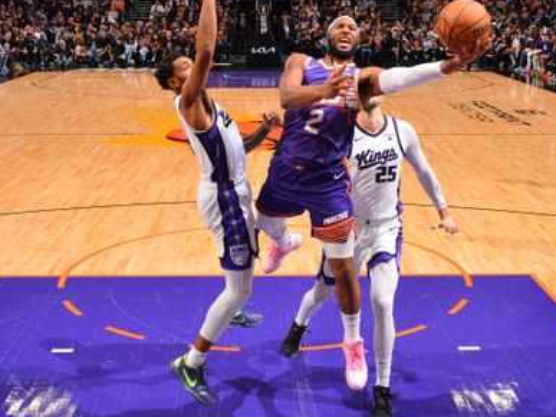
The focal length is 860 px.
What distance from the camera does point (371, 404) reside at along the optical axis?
491 centimetres

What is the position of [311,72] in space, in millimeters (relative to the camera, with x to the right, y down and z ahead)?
(169, -697, 4404)

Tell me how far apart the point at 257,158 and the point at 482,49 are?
8.37 metres

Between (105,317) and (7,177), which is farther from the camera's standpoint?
(7,177)

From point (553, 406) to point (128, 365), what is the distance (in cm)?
253

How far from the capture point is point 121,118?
1620 centimetres

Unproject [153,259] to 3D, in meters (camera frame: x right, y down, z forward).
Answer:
(-1.10, 0.45, 7.64)

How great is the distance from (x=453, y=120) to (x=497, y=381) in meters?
11.5

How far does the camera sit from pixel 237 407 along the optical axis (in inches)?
192

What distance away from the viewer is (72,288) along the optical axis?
6849mm

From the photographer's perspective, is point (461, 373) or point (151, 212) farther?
point (151, 212)

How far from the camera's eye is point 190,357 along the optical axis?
4.95 metres

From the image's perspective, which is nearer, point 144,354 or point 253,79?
point 144,354

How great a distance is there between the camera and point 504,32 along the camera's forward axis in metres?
26.1

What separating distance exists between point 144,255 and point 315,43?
18.3 metres

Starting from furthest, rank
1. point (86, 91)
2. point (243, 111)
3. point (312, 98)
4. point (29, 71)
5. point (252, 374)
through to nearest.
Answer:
point (29, 71) > point (86, 91) > point (243, 111) > point (252, 374) > point (312, 98)

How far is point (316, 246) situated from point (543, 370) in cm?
300

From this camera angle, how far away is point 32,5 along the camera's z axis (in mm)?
28801

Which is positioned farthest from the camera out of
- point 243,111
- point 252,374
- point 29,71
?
point 29,71

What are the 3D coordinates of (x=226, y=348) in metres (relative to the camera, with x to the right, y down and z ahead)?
(-0.34, 0.91, 5.69)

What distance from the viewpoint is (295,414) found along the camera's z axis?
478 centimetres

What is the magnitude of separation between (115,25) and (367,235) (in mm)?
23934

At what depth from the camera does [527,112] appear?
17016 millimetres
